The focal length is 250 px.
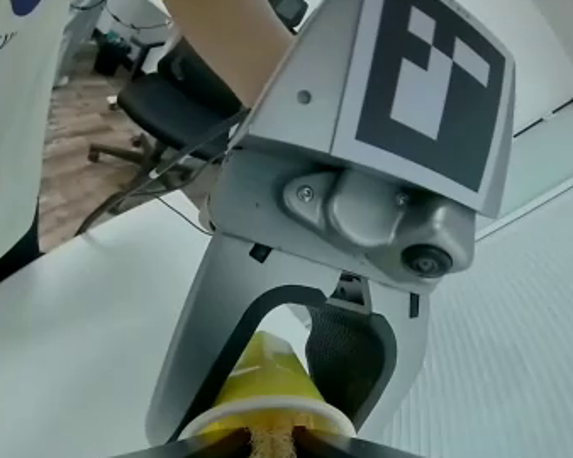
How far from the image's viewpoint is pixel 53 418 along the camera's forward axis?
0.117 m

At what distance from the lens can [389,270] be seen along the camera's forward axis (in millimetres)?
111

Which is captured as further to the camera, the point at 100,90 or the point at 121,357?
the point at 100,90

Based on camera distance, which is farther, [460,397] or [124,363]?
[460,397]

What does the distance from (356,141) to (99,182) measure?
1675 mm

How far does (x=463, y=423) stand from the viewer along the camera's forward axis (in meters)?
0.330

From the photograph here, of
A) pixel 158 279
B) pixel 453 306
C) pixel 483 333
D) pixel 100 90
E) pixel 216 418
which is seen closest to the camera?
pixel 216 418

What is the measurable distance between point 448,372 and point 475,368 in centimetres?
6.1

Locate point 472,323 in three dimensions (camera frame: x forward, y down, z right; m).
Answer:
(0.518, 0.204, 0.458)

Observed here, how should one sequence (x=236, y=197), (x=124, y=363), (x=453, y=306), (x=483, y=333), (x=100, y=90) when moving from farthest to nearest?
(x=100, y=90) > (x=453, y=306) > (x=483, y=333) > (x=124, y=363) > (x=236, y=197)

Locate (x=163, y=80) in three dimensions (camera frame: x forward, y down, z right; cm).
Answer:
(123.4, -79.9, -61.5)

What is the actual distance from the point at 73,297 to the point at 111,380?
0.083 metres

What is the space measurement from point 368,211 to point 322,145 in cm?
3.6

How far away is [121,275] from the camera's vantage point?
23.1 cm

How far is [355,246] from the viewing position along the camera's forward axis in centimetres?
10.1

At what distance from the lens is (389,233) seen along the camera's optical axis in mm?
100

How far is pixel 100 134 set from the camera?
1.564 meters

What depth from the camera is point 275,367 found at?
0.341 ft

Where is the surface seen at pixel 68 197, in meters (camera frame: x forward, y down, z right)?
(1.130, -0.227, -1.129)

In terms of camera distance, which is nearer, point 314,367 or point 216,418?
point 216,418

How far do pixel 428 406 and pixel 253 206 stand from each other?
1.884ft

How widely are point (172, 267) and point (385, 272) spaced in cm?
25.0

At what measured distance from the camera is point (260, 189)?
0.336 feet
